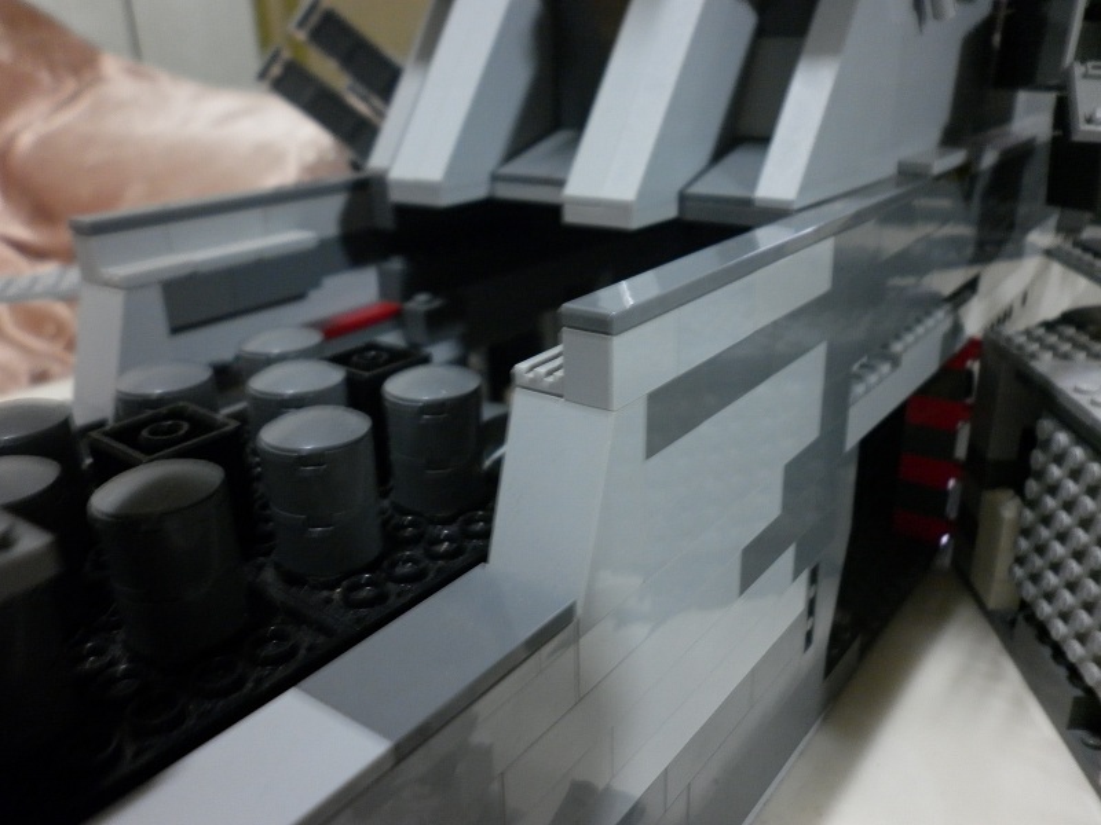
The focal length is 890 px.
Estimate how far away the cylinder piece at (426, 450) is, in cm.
14.7
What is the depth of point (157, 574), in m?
0.10
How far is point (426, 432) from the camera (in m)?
0.14
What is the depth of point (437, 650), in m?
0.10
